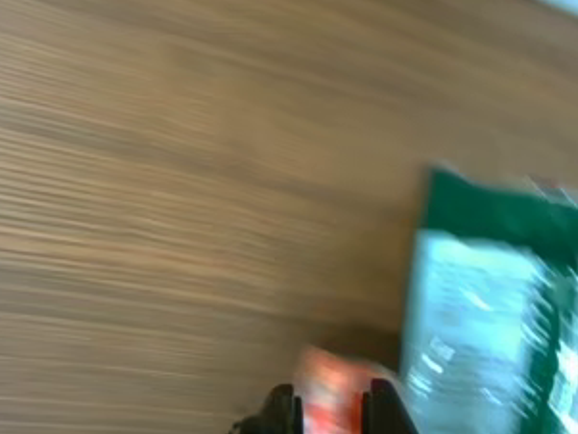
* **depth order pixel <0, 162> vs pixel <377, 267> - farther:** pixel <377, 267>
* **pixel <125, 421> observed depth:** 25.7 cm
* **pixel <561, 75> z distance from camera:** 33.0 cm
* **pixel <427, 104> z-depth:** 30.2 cm
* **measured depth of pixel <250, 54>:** 27.4 cm
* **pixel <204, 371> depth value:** 26.7 cm
